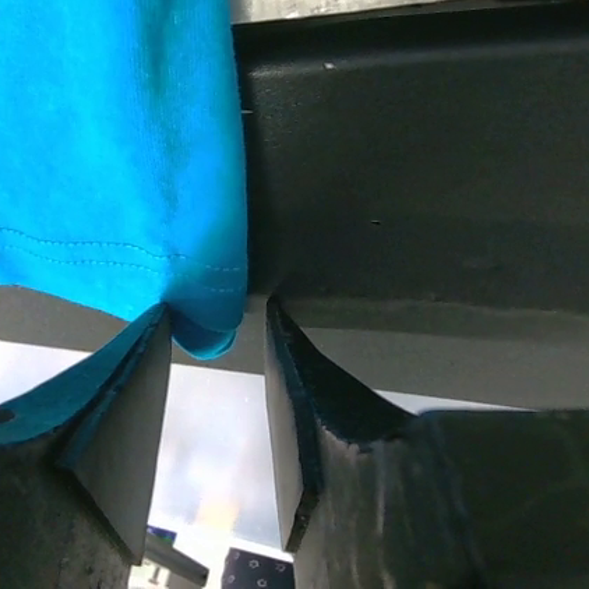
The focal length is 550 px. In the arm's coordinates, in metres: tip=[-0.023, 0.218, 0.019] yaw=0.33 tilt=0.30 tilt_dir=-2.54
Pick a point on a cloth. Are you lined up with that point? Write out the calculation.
Cloth: at (9, 106)
Where the gripper would land: (216, 319)
Error right in the picture ~ -0.044 m
Error up in the picture ~ 0.060 m
Picture right, in the arm's axes = (cos(yaw), sin(yaw)) = (cos(0.33), sin(0.33)) = (0.946, 0.324)
Picture up, in the arm's axes = (-sin(yaw), cos(yaw)) = (-0.324, 0.946)
Move = error right * picture right + error up * picture up = -0.044 * (0.946, 0.324) + 0.060 * (-0.324, 0.946) = (-0.061, 0.043) m
Goal = tip + move = (-0.023, 0.218) + (-0.061, 0.043) = (-0.084, 0.261) m
Length of the move = sqrt((-0.061)**2 + 0.043**2) = 0.075 m
Lined up (within 0.02 m)? 0.075 >= 0.02, so no
